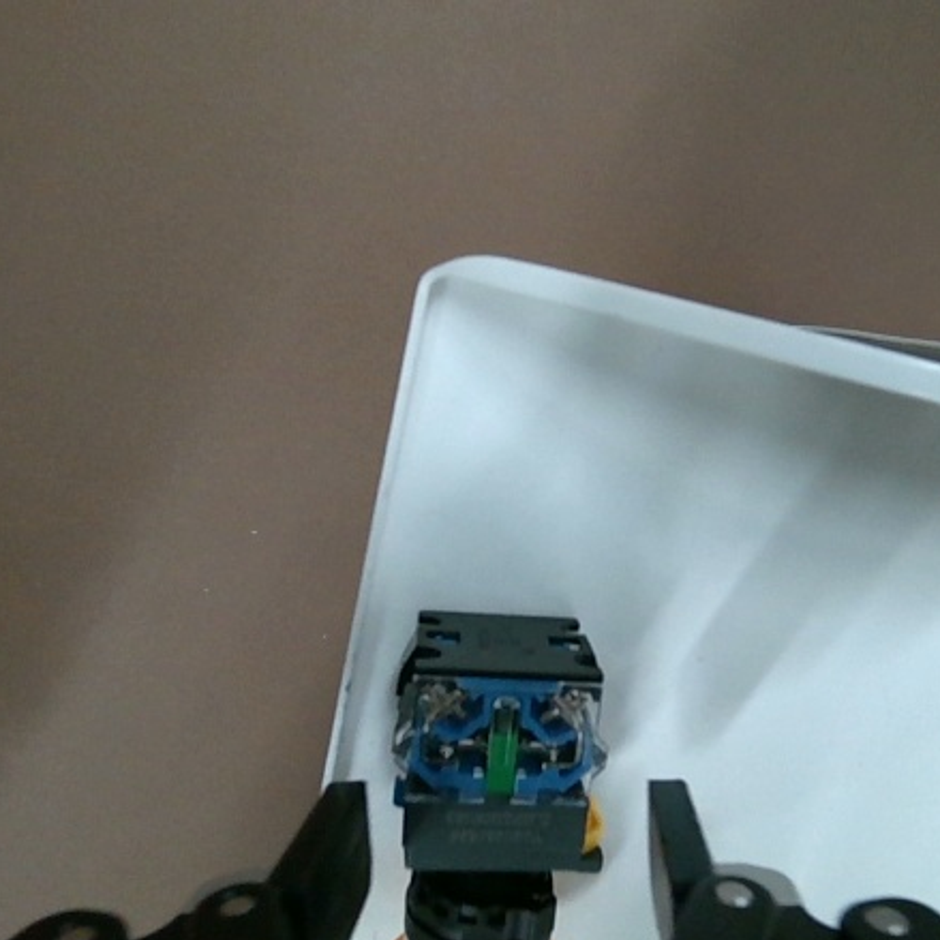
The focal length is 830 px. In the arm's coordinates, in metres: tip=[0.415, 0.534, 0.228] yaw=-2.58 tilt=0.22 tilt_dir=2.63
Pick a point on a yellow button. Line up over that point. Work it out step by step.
Yellow button: pixel (497, 769)
Where the gripper would land: (507, 818)
Gap right in the picture ≈ -0.001 m
Gap up in the picture ≈ 0.019 m
Picture right, in the arm's axes = (cos(yaw), sin(yaw)) = (cos(-2.58), sin(-2.58)) = (-0.846, -0.533)
Picture up, in the arm's axes = (-sin(yaw), cos(yaw)) = (0.533, -0.846)
Move = gap right * picture right + gap up * picture up = -0.001 * (-0.846, -0.533) + 0.019 * (0.533, -0.846) = (0.011, -0.016) m
Target = tip + move = (0.415, 0.534) + (0.011, -0.016) = (0.426, 0.518) m
Length of the move = sqrt(0.011^2 + (-0.016)^2) = 0.019 m
Already lined up (within 0.02 m)? 0.019 < 0.02, so yes
